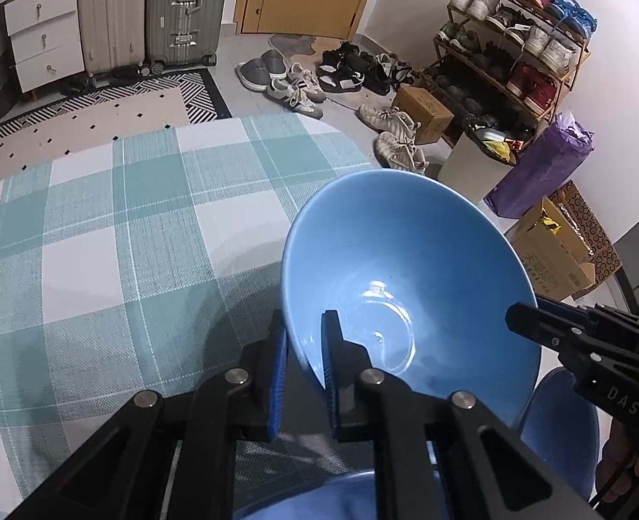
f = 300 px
Input: distance camera the teal checked tablecloth near [71, 252]
(Unit: centimeters)
(Use 'n/a' if it's out of view.)
Output: Around 21.7 cm.
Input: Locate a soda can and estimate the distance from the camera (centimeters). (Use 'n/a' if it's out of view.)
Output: n/a
Input: Can the camera see the large light-blue bowl right now? (yes/no)
Output: yes
